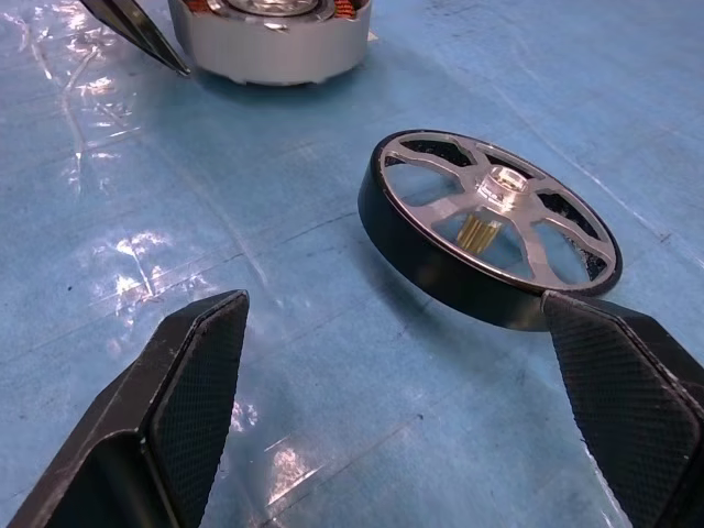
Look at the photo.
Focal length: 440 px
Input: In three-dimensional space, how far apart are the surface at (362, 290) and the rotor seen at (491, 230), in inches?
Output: 1.8 inches.
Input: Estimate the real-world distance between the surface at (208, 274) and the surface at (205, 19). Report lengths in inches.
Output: 4.5 inches.
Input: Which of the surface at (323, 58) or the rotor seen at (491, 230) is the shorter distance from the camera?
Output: The rotor seen at (491, 230).
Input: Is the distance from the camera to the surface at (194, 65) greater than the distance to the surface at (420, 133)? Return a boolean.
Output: True
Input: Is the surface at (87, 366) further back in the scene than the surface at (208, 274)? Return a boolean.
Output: False
